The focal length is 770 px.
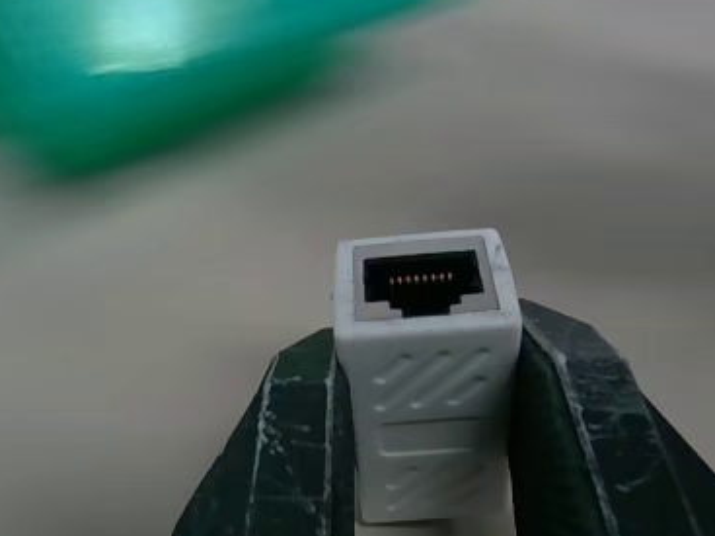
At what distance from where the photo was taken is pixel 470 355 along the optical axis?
8.3cm

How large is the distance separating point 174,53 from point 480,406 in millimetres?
103

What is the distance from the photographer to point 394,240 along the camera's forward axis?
93mm

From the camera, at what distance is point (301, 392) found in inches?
2.94

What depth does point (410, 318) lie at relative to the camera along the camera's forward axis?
8.3 cm

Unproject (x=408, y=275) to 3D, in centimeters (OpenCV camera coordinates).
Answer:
(0.6, 0.1, 9.2)

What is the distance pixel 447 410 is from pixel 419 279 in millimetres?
16

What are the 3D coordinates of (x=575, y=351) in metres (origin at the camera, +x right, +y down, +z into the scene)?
(0.022, 0.008, 0.077)

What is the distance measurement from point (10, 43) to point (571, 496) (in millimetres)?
126

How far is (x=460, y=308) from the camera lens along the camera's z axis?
8.4 cm

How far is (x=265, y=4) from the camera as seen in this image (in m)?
0.17

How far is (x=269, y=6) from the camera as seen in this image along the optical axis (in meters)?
0.17

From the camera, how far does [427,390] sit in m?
0.09

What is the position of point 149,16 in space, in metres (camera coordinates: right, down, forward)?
(-0.041, -0.050, 0.153)

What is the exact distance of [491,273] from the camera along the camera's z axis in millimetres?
87
